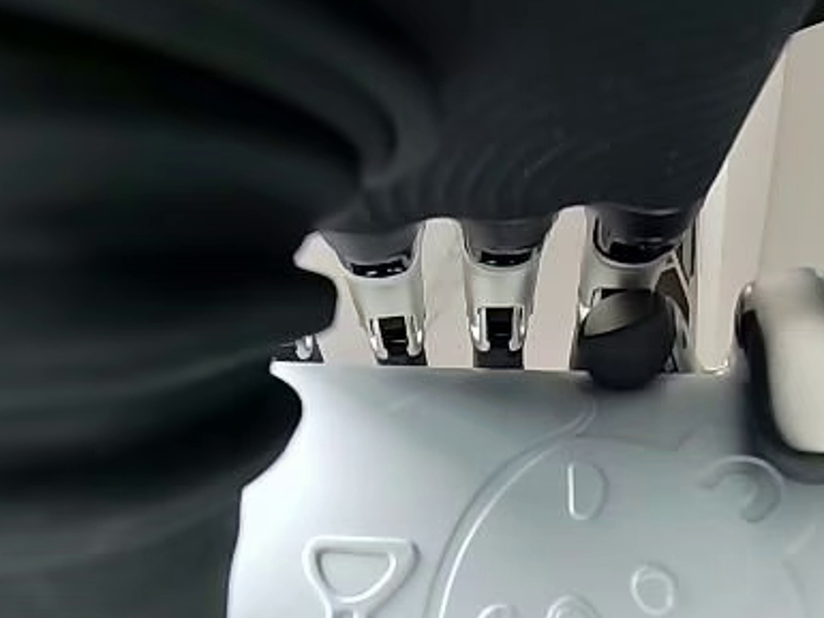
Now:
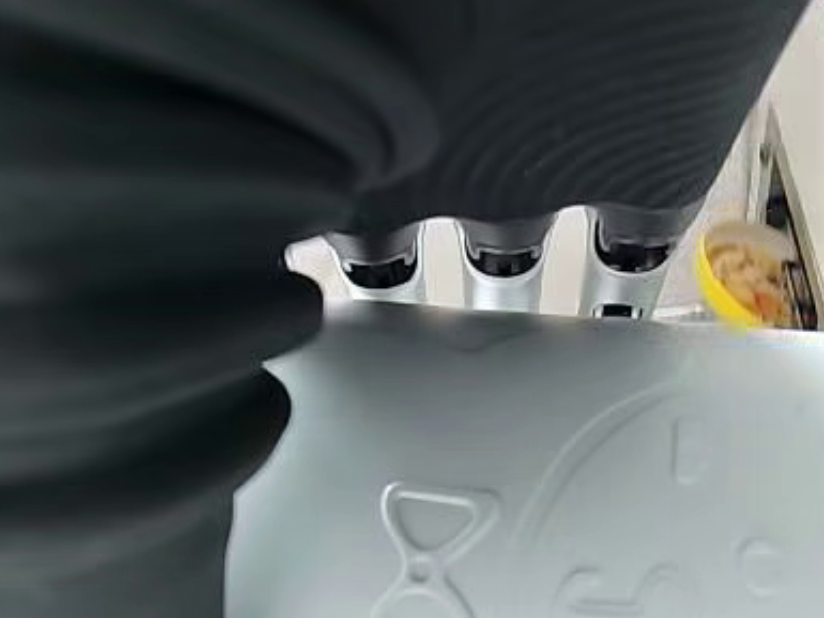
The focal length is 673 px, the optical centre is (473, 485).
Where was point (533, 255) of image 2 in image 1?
on the gripper
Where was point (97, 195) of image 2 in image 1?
on the gripper
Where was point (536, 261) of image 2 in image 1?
on the gripper
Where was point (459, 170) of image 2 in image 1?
on the gripper
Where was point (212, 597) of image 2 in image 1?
on the gripper
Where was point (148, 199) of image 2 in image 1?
on the gripper
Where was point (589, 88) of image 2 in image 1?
on the gripper
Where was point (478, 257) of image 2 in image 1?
on the gripper
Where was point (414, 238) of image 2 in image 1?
on the gripper
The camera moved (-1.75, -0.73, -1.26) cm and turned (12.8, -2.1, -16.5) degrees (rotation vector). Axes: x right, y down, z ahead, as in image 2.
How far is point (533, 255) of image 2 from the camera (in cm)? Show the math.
Same point in image 1: it moves with the camera, so can't triangulate
Depth by eye ~ 12.6 cm
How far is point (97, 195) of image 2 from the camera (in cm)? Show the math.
Same point in image 1: it moves with the camera, so can't triangulate
Depth by eye ~ 4.5 cm
